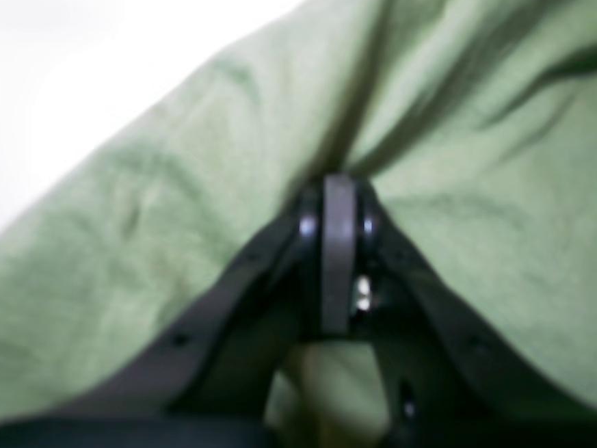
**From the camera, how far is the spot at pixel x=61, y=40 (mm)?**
123 mm

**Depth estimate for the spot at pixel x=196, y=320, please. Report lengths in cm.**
6.9 cm

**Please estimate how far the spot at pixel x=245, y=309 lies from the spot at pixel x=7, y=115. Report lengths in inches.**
4.2 in

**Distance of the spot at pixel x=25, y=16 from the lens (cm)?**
12.5 cm

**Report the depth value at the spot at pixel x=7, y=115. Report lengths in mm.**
122 mm

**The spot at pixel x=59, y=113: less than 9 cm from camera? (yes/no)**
No

